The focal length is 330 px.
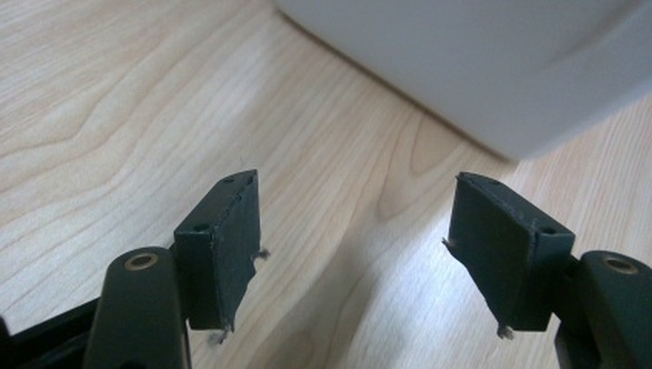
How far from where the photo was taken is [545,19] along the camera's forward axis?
0.10 meters

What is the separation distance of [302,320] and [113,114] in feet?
0.37

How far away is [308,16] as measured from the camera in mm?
161

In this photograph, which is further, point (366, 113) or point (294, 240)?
point (366, 113)

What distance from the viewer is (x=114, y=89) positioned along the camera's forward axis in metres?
0.14

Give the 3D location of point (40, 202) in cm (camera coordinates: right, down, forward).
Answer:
(-10.2, 0.6, 11.9)

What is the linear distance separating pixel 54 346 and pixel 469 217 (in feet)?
0.31

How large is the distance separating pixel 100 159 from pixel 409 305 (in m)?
0.13

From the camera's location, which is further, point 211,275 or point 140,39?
point 140,39

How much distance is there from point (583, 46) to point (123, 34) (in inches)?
7.30

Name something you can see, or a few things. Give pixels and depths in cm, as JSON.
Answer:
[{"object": "white storage box", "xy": [492, 69], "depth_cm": 12.6}]

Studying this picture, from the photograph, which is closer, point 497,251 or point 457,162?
point 497,251

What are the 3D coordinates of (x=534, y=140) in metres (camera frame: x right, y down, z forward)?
(0.087, -0.019, 0.139)

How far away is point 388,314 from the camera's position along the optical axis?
0.406ft

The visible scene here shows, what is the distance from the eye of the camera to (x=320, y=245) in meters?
0.13

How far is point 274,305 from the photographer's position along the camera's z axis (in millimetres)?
118

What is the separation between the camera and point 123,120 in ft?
0.45

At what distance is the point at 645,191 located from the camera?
175mm
